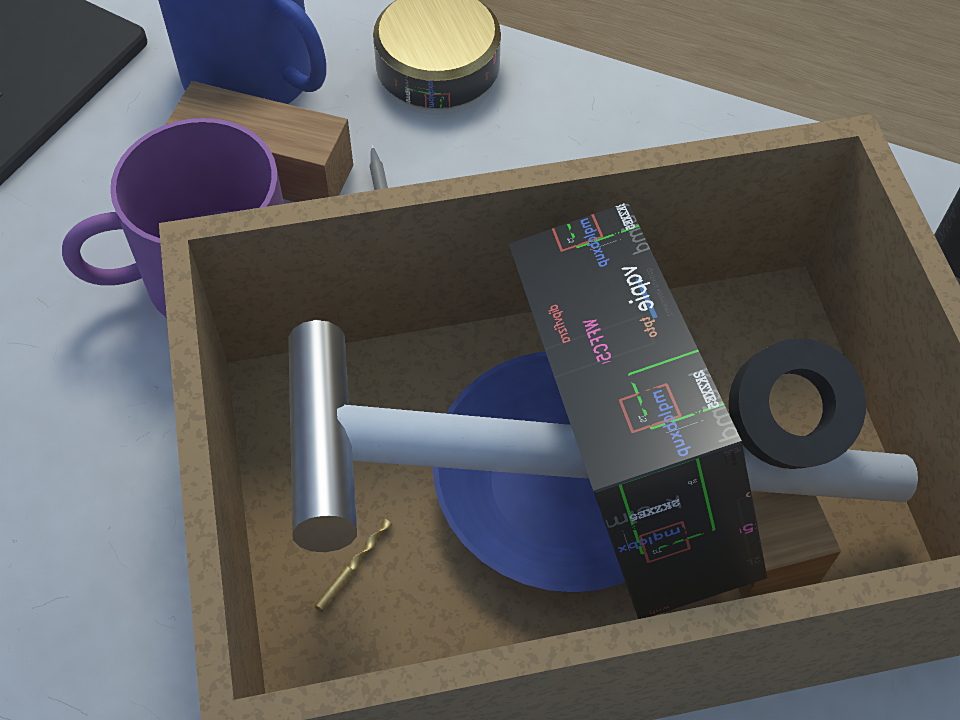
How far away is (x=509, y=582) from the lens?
2.062 feet

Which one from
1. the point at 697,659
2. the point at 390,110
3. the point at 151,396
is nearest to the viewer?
the point at 697,659

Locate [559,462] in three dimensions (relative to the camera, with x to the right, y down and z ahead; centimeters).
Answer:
(3.7, 4.7, 55.2)

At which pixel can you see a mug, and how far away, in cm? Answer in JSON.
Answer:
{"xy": [246, 46], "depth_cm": 74.9}

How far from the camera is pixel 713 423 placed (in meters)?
0.492

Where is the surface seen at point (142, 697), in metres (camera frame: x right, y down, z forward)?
(-0.168, 0.168, 0.598)

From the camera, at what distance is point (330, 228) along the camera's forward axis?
61.3cm

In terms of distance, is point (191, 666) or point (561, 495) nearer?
point (191, 666)

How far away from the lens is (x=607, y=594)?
0.625 meters

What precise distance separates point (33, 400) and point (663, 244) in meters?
0.370

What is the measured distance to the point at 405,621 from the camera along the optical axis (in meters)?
0.617

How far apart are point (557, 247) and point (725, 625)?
0.199 metres

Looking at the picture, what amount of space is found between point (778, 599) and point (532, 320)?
0.862ft

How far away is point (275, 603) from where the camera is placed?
62.1cm

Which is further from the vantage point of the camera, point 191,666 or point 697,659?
point 191,666

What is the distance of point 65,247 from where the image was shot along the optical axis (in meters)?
0.667

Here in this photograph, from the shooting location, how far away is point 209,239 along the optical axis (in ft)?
1.970

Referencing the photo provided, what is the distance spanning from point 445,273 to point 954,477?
11.21 inches

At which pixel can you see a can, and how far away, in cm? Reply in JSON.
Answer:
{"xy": [437, 51], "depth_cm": 78.5}
